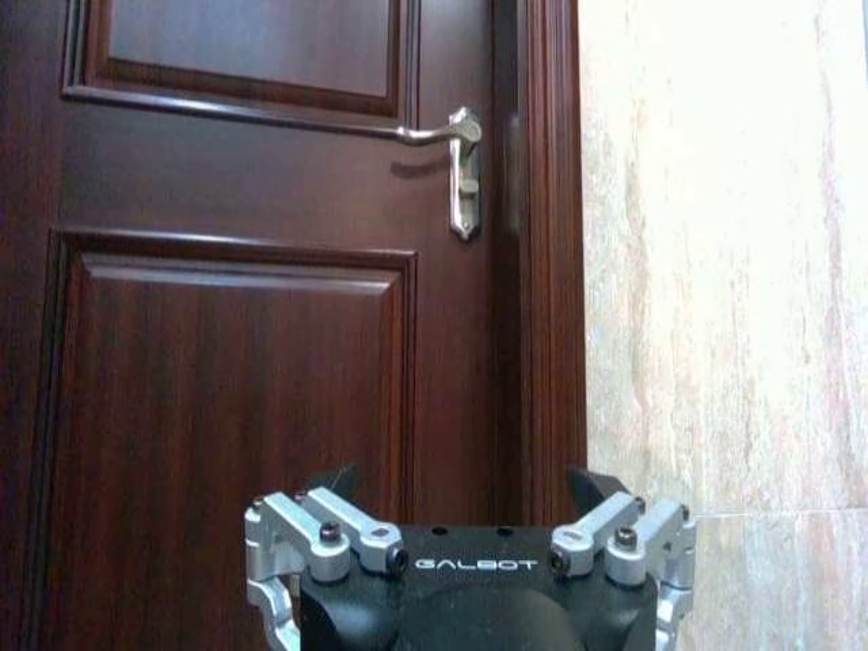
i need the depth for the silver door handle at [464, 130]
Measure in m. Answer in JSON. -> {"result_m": 0.612}
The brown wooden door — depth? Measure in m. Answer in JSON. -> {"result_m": 0.548}
